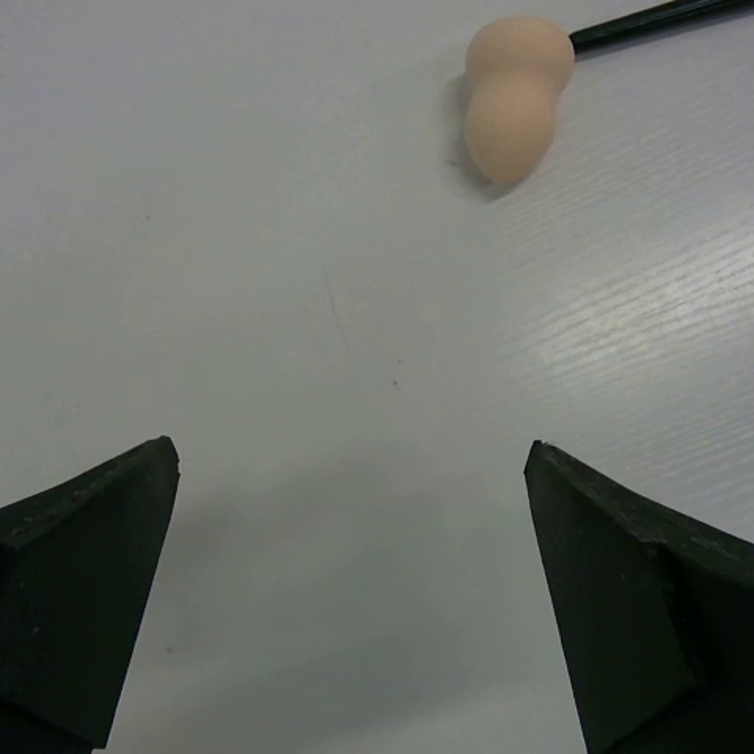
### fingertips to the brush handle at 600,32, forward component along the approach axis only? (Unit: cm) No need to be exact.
17 centimeters.

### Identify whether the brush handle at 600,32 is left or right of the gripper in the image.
Right.

